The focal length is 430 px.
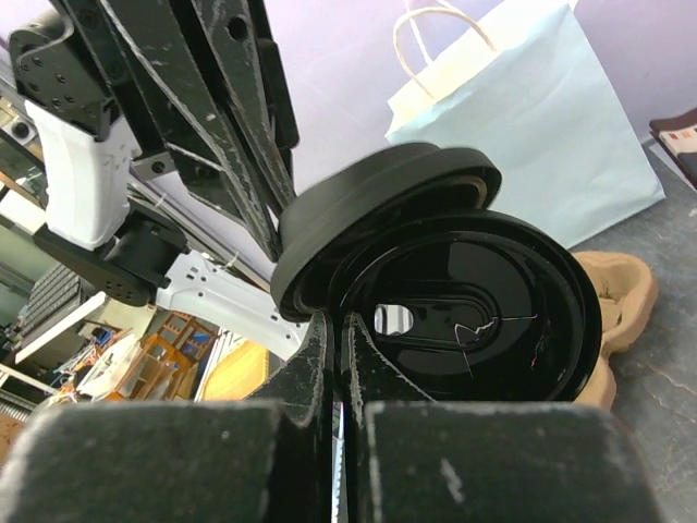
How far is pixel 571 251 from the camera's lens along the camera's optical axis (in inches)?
21.57

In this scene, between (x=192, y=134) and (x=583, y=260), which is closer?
(x=192, y=134)

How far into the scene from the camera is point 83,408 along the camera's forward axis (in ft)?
0.112

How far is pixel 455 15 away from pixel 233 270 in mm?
579

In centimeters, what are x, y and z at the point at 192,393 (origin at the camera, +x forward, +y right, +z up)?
(258.3, -93.9, -80.0)

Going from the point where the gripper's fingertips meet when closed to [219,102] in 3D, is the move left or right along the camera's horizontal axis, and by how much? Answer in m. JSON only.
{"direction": "left", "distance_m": 0.043}

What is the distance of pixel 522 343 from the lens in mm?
157

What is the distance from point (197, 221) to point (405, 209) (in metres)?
0.733

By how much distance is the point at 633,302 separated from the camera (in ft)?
1.279

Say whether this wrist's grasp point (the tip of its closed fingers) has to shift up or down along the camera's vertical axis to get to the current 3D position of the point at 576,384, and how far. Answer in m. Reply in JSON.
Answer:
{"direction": "down", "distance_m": 0.021}

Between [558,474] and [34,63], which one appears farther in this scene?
[34,63]

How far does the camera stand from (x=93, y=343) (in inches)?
121.64

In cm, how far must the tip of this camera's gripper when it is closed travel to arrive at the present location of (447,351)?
4.5

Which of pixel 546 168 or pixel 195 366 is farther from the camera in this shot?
pixel 195 366

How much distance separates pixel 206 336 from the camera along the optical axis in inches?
115.05

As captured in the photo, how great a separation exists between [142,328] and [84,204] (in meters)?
3.075

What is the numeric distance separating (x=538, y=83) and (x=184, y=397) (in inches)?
103.02

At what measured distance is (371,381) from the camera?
0.086 meters

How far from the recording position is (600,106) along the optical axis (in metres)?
0.434

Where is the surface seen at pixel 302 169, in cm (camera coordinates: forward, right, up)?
(72.4, -7.5, 15.8)

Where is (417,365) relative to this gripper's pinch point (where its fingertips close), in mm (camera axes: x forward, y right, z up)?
(17, 30, -19)

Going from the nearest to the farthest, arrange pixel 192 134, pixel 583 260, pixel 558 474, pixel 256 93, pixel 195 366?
pixel 558 474 → pixel 256 93 → pixel 192 134 → pixel 583 260 → pixel 195 366

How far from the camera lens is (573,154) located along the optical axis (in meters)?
0.469

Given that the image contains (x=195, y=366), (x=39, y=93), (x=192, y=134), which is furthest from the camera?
(x=195, y=366)

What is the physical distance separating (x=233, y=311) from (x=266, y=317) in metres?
0.038

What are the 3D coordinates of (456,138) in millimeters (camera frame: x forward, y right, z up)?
(458, 119, 133)

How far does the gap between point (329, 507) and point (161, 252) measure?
402mm
